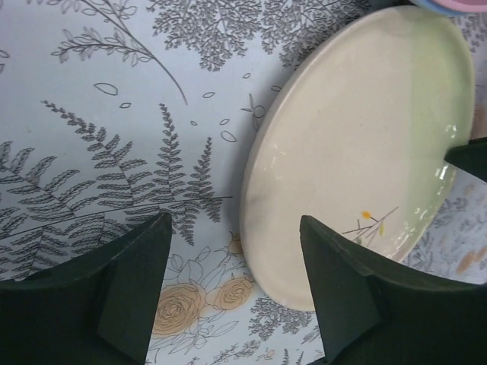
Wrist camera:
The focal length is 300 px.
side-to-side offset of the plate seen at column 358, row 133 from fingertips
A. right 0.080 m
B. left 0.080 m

A.

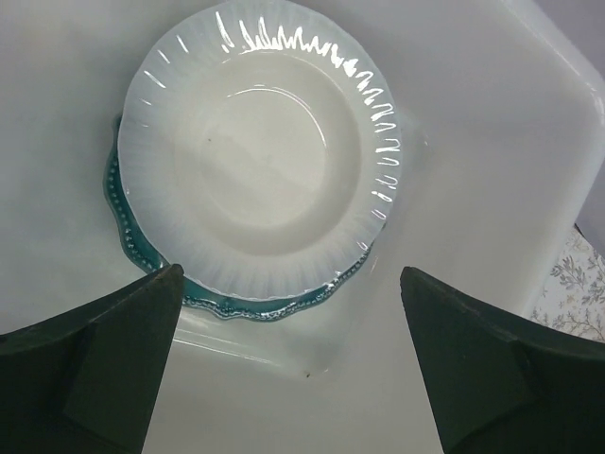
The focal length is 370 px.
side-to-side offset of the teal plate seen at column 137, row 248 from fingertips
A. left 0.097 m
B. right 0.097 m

A.

